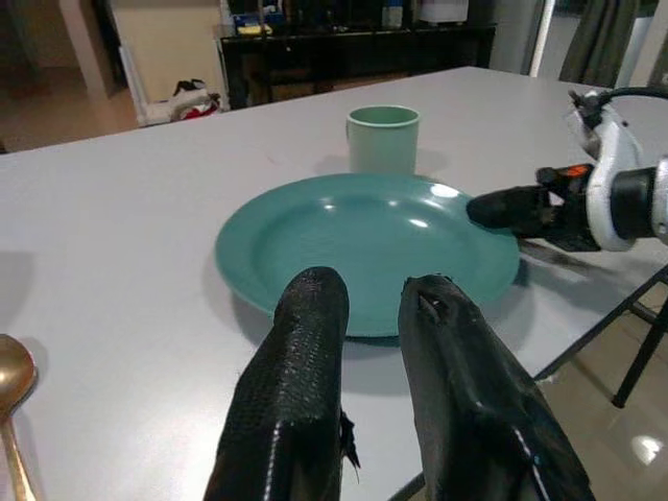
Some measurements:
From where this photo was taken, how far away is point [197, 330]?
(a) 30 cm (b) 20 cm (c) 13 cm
a

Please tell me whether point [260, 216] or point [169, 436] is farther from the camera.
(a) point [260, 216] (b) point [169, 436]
a

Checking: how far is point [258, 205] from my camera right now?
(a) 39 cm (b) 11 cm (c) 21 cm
a

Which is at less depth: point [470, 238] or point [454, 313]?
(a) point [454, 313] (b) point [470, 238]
a

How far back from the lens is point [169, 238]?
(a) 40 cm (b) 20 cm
a

